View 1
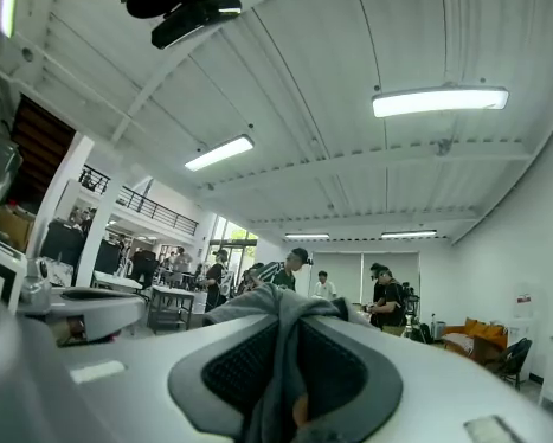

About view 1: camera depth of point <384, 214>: 3.3 metres
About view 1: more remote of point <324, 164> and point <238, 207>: point <238, 207>
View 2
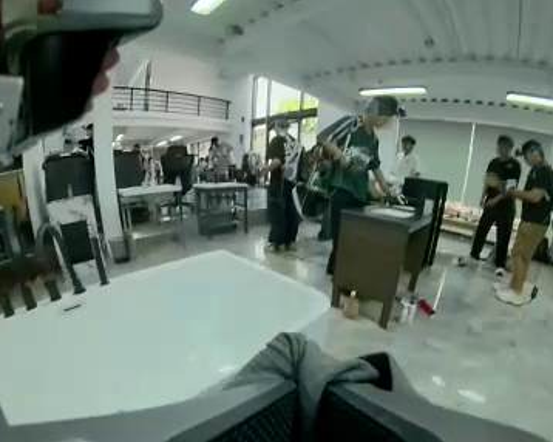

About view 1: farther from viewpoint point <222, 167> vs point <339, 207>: point <339, 207>
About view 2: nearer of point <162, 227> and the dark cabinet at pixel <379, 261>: the dark cabinet at pixel <379, 261>
